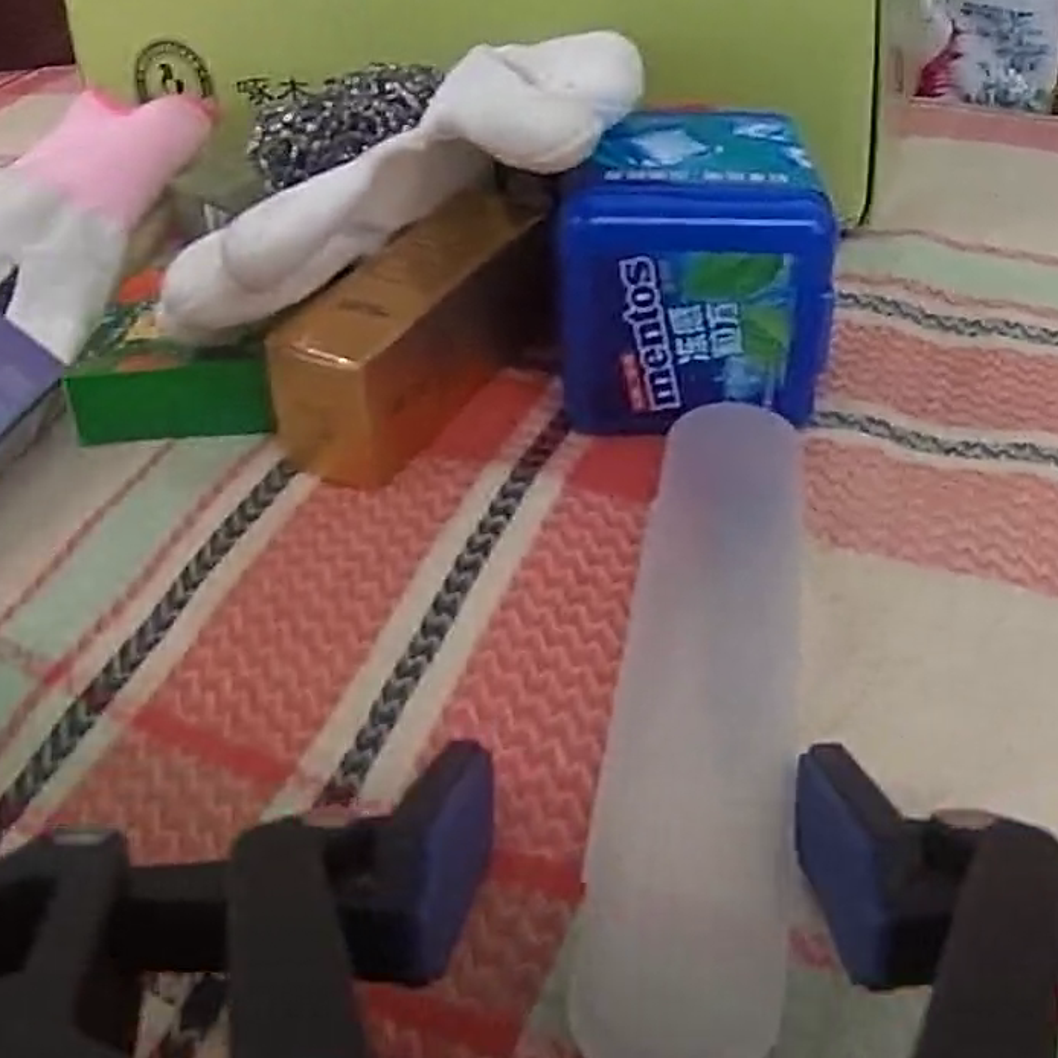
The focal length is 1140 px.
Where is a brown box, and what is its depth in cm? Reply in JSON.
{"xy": [395, 345], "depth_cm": 22.1}
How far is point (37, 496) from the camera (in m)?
0.227
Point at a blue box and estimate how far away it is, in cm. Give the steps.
Pixel: (700, 235)
Endpoints: (560, 275), (833, 268)
Span in the image = √((833 - 560)² + (275 - 268)²) = 273 px
Physical span ≈ 5.3 cm
Depth = focal length · physical span / span in the image = 1140 · 5.3 / 273 = 22.1 cm
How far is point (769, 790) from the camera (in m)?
0.137
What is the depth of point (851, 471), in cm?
23.2
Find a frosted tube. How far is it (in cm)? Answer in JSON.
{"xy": [683, 923], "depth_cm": 12.3}
